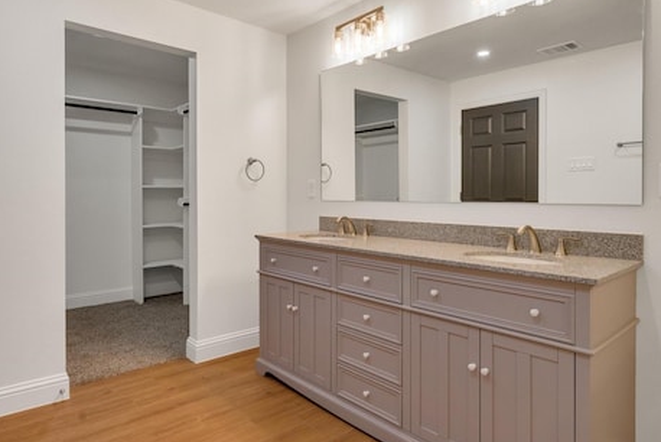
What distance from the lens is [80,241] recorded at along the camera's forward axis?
13.8ft

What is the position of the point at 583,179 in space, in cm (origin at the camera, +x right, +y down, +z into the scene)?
(108, -18, 192)

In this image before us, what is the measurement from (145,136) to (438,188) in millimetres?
3471

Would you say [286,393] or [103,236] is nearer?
[286,393]

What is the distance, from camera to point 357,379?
7.21ft

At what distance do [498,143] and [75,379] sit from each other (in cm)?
279

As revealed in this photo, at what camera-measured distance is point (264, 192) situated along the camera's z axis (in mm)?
3353

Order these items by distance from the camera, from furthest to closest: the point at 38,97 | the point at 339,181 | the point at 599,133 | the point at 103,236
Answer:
1. the point at 103,236
2. the point at 339,181
3. the point at 38,97
4. the point at 599,133

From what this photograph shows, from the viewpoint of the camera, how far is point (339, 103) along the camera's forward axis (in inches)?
118

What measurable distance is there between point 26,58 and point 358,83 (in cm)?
192

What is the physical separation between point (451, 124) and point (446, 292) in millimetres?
992

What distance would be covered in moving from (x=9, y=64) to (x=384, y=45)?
2.08 metres

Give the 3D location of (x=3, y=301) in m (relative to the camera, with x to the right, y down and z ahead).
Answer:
(-1.71, 0.42, 2.20)

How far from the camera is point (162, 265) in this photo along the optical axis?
454 cm

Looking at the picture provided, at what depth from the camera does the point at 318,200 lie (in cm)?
321

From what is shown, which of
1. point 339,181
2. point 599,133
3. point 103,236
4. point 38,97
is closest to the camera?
point 599,133

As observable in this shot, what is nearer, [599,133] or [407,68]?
[599,133]

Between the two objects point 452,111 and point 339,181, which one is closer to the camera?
point 452,111

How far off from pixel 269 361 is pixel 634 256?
2001 millimetres

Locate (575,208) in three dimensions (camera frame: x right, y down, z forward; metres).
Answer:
(1.05, -0.06, 1.95)

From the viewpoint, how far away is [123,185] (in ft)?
14.6

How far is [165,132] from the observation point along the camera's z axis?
476 centimetres

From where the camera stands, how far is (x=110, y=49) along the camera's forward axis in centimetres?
365
